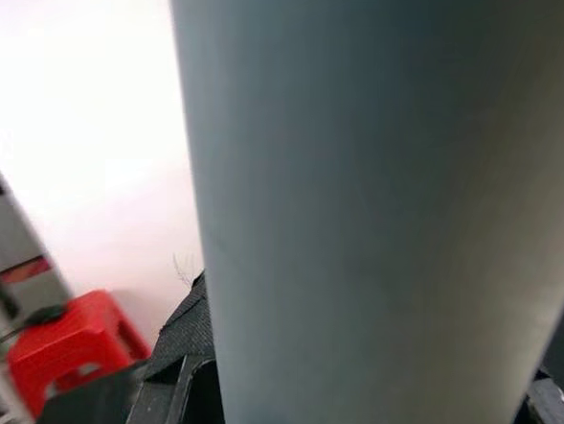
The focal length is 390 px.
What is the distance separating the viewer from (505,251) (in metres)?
0.05

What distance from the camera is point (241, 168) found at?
0.166ft

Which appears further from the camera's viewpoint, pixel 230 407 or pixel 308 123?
pixel 230 407

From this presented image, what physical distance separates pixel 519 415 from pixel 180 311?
62 mm

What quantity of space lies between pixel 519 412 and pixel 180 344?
0.193 feet

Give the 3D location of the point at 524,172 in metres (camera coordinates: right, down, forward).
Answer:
(0.028, -0.005, 0.044)

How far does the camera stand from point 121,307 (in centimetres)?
96.8

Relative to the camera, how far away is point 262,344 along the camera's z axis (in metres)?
0.06

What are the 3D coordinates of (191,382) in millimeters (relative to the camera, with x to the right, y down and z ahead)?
(-14, 28, 64)

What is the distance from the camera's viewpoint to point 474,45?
0.04m

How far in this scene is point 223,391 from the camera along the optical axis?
0.07 m

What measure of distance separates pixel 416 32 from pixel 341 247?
26 mm

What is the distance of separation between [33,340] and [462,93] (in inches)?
40.10

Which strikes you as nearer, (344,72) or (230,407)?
(344,72)

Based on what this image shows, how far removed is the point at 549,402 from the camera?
2.54 inches

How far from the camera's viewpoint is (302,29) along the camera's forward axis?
0.04 m

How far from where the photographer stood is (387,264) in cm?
4.9

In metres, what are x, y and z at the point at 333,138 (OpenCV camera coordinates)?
(0.006, -0.008, 0.044)

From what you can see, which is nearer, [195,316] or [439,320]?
[439,320]

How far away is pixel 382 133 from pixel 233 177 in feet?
0.07
